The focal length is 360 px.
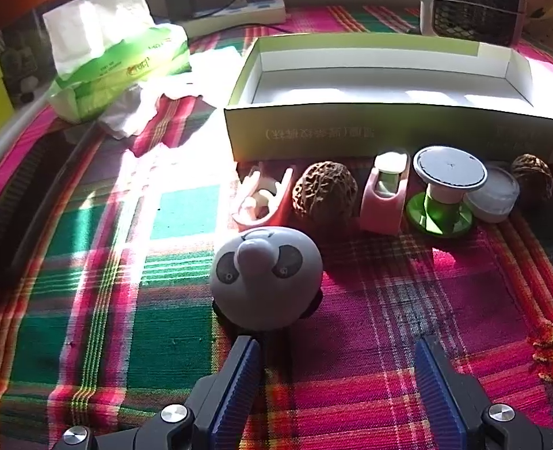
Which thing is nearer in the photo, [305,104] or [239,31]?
[305,104]

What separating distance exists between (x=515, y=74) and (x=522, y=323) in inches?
10.01

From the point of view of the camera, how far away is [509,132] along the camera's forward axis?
6.86 inches

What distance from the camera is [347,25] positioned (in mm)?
428

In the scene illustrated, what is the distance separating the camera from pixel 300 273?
0.415 feet

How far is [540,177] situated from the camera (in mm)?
147

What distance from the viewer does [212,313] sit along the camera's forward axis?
0.465 ft

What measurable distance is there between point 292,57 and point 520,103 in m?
0.20

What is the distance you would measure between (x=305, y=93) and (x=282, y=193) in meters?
0.14

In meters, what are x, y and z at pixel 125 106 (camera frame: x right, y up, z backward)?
(-0.134, 0.103, -0.277)

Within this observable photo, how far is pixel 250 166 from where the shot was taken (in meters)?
0.20

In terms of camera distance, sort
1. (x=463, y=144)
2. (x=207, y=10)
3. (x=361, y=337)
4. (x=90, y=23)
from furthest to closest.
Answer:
(x=207, y=10) > (x=90, y=23) > (x=463, y=144) > (x=361, y=337)

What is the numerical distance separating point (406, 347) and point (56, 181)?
23.6 centimetres

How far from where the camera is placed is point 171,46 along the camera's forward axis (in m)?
0.31

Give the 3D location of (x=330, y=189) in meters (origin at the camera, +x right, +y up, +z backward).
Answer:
(0.022, 0.015, -0.146)

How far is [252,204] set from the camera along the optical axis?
0.16 m

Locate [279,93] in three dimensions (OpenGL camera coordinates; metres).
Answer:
(0.000, 0.103, -0.265)

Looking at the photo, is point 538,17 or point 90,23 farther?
point 538,17

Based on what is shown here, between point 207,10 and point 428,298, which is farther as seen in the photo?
point 207,10

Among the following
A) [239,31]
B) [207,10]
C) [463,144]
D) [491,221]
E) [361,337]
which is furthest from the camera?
[207,10]

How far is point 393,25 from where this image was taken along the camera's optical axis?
0.43 meters

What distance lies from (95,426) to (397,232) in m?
0.15

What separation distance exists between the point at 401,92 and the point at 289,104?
129 millimetres
